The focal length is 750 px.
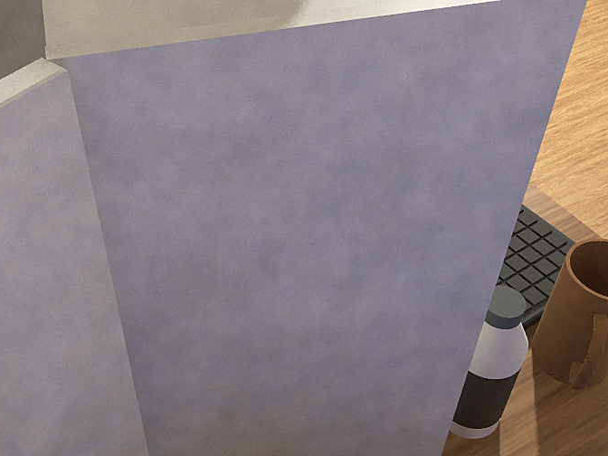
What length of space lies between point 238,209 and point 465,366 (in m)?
0.238

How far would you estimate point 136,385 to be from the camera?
0.426 metres

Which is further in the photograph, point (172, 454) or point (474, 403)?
point (474, 403)

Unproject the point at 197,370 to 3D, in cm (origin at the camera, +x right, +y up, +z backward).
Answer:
(-6.2, -8.3, -43.3)

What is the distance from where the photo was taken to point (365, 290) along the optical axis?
1.401 ft

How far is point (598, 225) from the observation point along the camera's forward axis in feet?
6.125

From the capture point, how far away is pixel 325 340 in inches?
17.67

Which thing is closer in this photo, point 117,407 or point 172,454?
point 117,407

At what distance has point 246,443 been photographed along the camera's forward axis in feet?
1.655

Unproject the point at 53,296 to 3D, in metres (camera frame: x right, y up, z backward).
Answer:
(-0.109, -0.030, -0.323)

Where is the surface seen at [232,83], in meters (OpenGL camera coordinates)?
(-0.030, 0.059, -0.306)

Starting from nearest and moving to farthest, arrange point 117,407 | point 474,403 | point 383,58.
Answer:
point 383,58
point 117,407
point 474,403

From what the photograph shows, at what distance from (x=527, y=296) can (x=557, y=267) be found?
2.20 inches

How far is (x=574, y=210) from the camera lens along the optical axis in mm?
1904

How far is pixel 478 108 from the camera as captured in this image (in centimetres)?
35.6

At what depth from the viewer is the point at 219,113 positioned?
0.315 m

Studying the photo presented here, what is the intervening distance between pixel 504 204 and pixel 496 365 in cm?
18.3

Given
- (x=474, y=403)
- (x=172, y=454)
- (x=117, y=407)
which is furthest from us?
(x=474, y=403)

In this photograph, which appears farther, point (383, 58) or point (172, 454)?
point (172, 454)

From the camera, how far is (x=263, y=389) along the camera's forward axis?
466 mm

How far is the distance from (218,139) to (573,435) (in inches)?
17.64

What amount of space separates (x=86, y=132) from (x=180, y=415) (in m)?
0.221

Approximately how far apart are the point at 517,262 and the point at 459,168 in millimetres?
389
